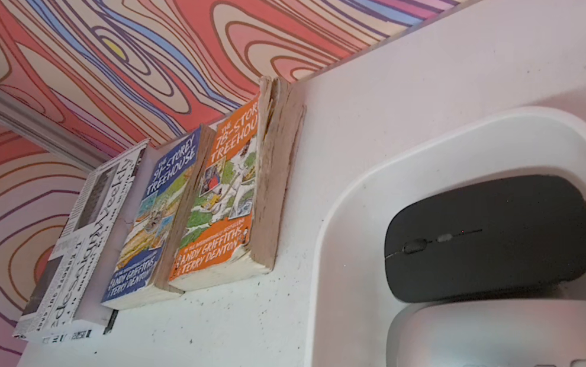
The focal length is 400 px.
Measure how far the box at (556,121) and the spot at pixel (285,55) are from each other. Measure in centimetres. Around 40 centimetres.
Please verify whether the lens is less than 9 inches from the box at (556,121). Yes
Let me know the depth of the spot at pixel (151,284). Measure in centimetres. That's 44 centimetres.
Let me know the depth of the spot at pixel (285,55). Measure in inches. The spot at pixel (285,55) sits about 21 inches away.
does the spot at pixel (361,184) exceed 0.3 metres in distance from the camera No
